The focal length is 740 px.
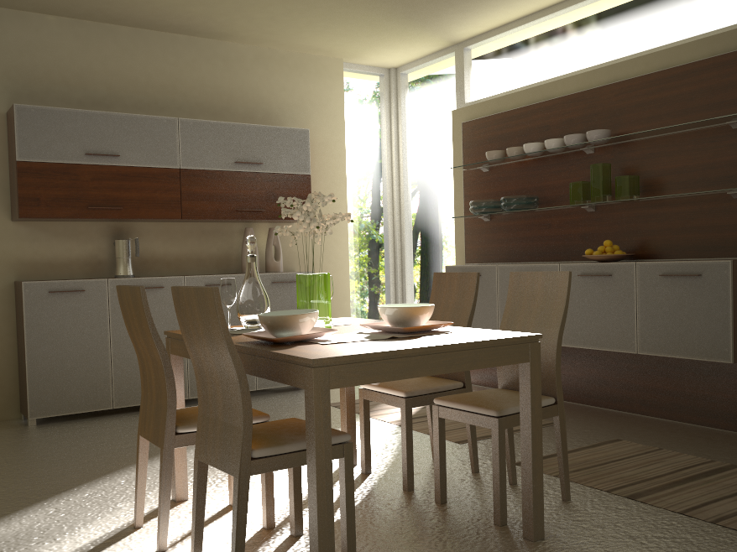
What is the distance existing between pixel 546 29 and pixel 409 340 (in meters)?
3.91

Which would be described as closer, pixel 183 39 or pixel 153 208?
pixel 153 208

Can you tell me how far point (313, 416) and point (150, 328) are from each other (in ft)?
2.81

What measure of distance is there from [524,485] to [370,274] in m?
4.59

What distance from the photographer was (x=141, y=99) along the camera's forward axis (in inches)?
235

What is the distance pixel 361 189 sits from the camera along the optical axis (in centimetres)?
726

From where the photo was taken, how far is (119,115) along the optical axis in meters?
5.55

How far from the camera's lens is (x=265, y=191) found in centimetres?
620

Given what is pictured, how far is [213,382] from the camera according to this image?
2.58 meters

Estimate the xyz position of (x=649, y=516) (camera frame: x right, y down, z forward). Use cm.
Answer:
(116, 99, 305)

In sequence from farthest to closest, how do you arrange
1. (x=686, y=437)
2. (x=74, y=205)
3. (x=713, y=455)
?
(x=74, y=205) → (x=686, y=437) → (x=713, y=455)

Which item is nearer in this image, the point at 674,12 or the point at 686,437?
the point at 686,437

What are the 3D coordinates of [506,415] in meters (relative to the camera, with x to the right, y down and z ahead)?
(0.56, 0.57, 3.03)

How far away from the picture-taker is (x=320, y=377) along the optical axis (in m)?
2.30

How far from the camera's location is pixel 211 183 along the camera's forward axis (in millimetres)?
5934

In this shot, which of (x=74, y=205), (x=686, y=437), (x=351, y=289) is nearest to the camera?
(x=686, y=437)

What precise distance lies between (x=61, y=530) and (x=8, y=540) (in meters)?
0.20

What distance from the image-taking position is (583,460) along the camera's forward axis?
3.91m

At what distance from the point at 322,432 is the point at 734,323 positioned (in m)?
2.80

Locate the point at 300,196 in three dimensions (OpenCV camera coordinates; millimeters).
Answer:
(-577, -677, 6379)

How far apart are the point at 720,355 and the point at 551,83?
2461mm

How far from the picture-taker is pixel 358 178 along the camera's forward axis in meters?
7.25

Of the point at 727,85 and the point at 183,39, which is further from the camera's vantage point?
the point at 183,39
